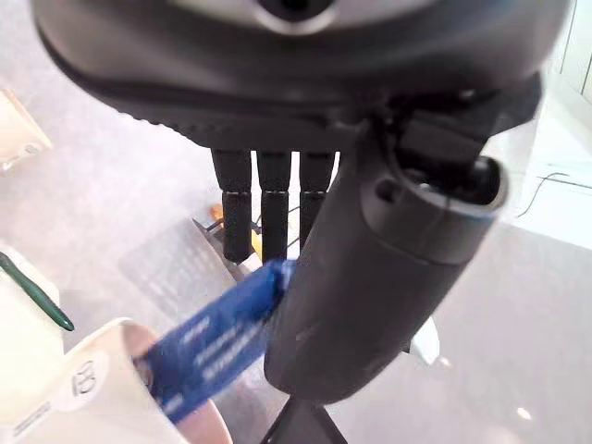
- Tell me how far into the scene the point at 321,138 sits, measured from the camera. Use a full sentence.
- The estimated depth of the point at 321,138 from the camera is 71 mm.
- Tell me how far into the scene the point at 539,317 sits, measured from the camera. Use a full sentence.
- The estimated depth of the point at 539,317 from the camera is 838 mm.
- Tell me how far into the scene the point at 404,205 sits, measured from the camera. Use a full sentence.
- The estimated depth of the point at 404,205 from the camera is 52 mm.
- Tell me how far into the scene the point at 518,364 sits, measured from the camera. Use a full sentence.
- The estimated depth of the point at 518,364 from the camera is 769 mm.
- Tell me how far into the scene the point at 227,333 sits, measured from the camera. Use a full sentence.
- The estimated depth of the point at 227,333 from the camera is 103 mm.
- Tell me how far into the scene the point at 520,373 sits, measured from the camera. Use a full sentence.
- The estimated depth of the point at 520,373 from the camera is 758 mm.
